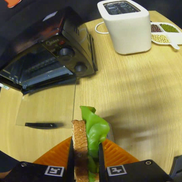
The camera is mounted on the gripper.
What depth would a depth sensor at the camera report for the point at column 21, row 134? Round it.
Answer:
37 centimetres
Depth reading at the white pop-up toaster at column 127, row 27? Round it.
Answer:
21 centimetres
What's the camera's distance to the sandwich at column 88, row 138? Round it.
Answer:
12 centimetres
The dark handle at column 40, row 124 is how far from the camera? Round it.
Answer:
29 centimetres
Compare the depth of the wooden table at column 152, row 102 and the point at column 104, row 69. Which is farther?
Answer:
the point at column 104, row 69
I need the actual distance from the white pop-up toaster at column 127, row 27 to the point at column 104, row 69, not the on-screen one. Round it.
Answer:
16 centimetres
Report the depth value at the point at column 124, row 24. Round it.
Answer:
20 centimetres
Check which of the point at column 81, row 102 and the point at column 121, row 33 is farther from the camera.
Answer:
the point at column 81, row 102
